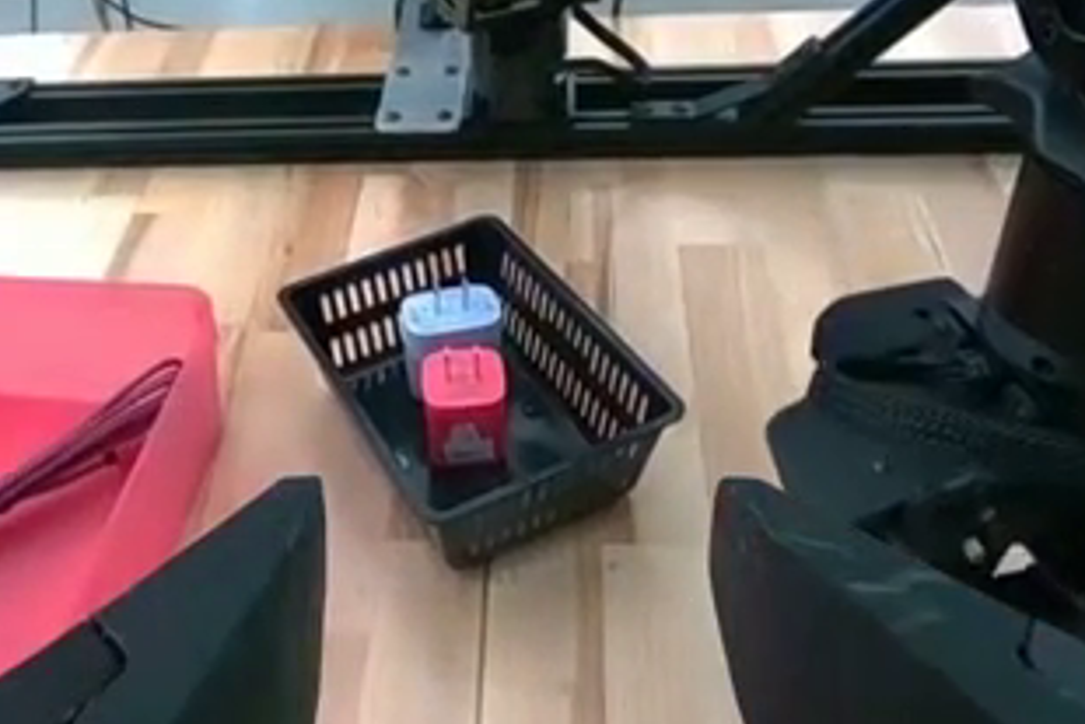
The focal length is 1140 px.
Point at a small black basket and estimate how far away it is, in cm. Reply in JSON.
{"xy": [593, 400], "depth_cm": 48.6}
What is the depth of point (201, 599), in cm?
7.8
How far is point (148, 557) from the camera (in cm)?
44.1
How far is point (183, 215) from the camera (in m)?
0.651
